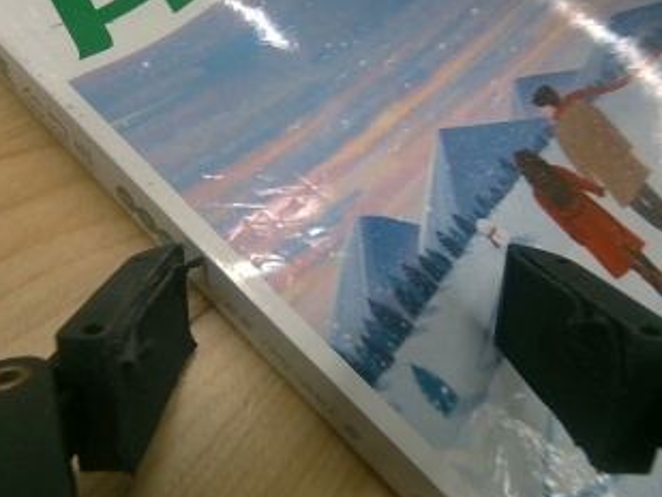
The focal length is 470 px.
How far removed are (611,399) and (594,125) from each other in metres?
0.11

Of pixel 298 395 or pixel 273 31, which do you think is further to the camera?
pixel 273 31

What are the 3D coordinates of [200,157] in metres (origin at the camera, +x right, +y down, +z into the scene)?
(-0.028, -0.020, 0.098)

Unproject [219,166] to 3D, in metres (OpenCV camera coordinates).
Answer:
(-0.024, -0.018, 0.098)

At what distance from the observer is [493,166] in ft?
0.42

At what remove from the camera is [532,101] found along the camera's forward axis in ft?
0.50

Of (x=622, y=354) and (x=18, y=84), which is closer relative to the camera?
(x=622, y=354)

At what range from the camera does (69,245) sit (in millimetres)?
102

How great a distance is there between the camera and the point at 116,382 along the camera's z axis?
0.06m

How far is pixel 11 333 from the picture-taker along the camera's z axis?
90mm

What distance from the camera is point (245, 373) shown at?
101mm

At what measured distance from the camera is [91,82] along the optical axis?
3.86 inches

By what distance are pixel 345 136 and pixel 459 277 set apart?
0.04 metres

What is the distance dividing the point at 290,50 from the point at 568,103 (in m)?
0.09

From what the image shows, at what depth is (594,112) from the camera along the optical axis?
0.518ft

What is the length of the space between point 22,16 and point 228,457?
11.9cm

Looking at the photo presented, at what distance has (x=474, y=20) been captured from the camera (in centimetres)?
16.7

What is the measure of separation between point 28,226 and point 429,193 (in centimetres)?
9.4

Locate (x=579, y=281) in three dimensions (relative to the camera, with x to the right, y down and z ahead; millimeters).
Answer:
(40, 5, 78)

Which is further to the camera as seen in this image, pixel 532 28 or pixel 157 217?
pixel 532 28

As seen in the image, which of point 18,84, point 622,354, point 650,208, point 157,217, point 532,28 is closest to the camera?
point 622,354

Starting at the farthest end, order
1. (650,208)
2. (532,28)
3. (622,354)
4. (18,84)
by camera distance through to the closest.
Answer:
(532,28) → (650,208) → (18,84) → (622,354)

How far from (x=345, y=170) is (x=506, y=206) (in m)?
0.04
